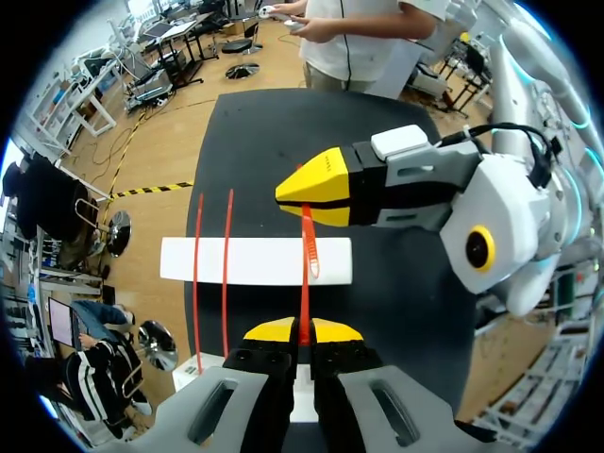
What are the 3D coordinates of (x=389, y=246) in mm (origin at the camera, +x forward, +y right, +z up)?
(382, 168, -28)

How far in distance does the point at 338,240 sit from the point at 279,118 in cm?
36.1

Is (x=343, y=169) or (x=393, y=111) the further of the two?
(x=393, y=111)

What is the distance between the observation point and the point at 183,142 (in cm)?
128.1

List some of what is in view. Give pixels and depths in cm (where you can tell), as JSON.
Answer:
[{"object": "white block", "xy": [256, 261], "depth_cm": 25.0}, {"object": "red tape strand", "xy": [305, 273]}]

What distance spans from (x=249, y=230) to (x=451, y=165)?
1.117ft

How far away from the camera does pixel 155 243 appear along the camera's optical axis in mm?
1085

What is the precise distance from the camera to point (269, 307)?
0.340m

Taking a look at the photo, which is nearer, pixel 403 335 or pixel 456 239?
pixel 456 239

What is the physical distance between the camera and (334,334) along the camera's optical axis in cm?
8.1

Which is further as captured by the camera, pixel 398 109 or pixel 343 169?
pixel 398 109

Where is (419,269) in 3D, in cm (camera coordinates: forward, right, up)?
(37.6, 24.2, -7.8)

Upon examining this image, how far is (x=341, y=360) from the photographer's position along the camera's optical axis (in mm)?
61

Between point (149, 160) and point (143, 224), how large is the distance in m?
0.578

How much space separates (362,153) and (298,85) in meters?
1.960

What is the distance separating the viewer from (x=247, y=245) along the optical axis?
9.99 inches

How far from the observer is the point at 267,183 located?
39.4 cm

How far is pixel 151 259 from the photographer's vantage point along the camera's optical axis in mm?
1060
